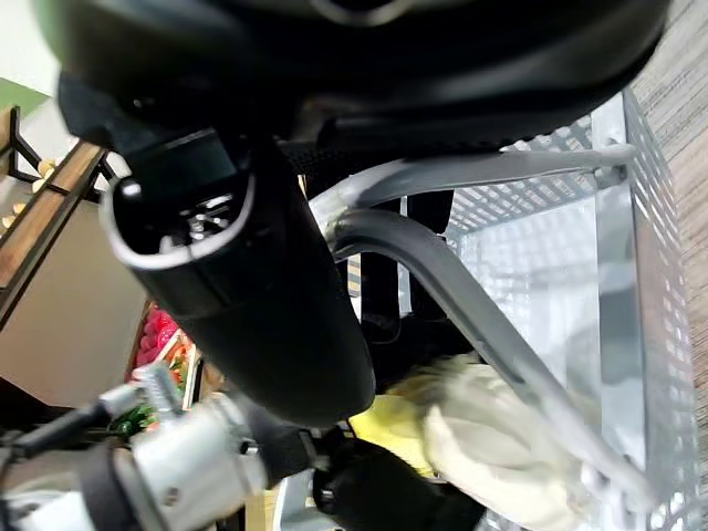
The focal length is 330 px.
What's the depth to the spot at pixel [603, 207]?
204mm or so.

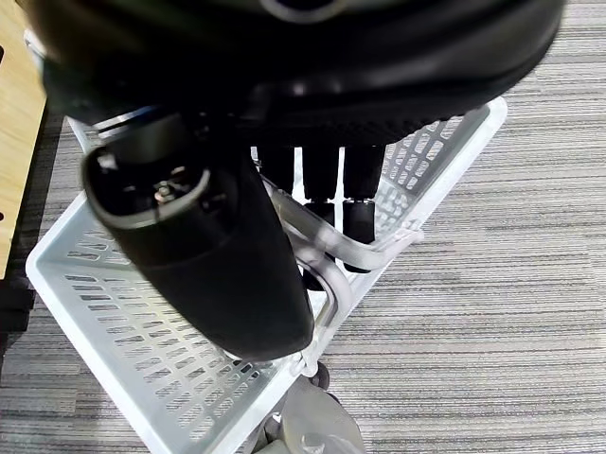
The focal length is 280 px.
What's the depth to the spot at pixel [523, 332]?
518mm or so.

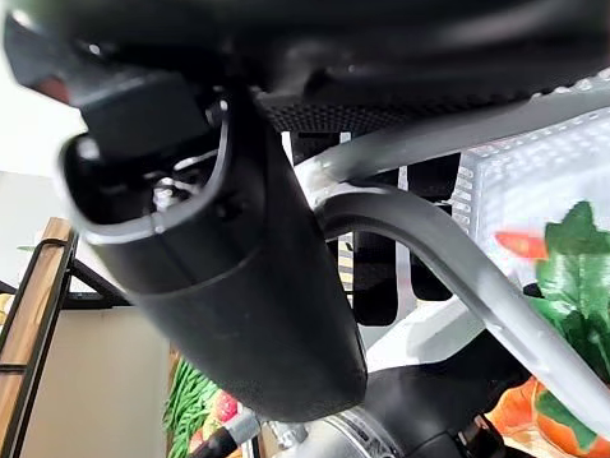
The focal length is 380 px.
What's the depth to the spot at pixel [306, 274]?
67mm or so.

